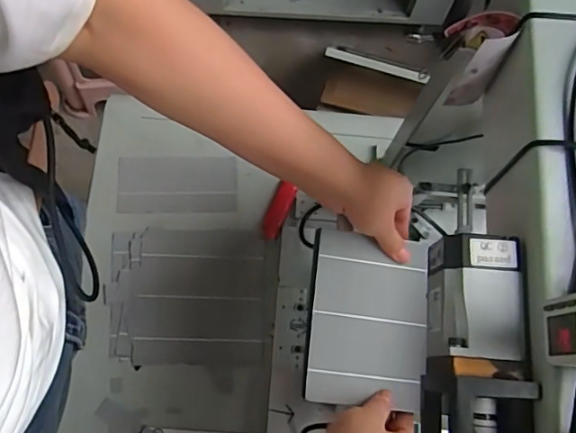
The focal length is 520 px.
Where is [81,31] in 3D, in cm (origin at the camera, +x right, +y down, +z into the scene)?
(-11.8, -10.6, 29.9)

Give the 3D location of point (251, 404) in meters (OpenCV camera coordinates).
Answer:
(-0.044, 0.225, 0.619)

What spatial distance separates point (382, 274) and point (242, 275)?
0.722 ft

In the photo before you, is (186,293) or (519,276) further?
(186,293)

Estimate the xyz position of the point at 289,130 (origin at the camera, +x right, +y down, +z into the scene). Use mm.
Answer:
(1, -59, 365)

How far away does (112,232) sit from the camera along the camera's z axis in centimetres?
66.8

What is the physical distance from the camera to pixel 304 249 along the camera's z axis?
656mm

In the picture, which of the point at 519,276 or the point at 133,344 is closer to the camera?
the point at 519,276

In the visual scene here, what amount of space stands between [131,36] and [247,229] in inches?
15.35

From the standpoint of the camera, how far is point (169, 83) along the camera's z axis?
330 millimetres

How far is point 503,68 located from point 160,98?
224 mm

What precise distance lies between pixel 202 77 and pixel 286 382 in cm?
40.9

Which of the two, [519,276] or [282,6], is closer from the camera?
[519,276]

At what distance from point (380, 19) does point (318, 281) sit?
1.203 m

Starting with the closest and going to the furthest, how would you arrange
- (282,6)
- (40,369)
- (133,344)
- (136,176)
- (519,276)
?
(519,276) < (40,369) < (133,344) < (136,176) < (282,6)

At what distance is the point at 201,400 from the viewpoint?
2.037 ft

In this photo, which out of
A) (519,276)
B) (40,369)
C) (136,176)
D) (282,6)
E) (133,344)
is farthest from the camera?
(282,6)

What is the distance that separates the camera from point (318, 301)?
482mm

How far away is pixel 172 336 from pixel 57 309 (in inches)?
9.80

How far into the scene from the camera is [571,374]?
0.261 metres

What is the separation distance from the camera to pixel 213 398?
2.041ft

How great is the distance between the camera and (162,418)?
0.612 metres

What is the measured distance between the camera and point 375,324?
48.7 centimetres
